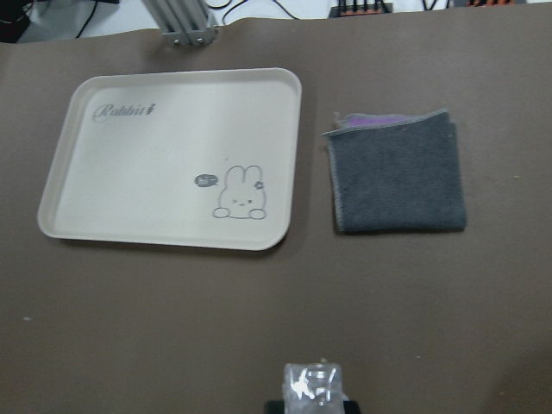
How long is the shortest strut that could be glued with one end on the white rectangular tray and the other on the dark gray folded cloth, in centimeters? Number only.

3

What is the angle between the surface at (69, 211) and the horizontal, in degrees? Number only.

0

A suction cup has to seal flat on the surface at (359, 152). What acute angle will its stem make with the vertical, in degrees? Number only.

4

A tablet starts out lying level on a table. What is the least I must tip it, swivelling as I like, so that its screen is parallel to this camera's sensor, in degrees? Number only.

24

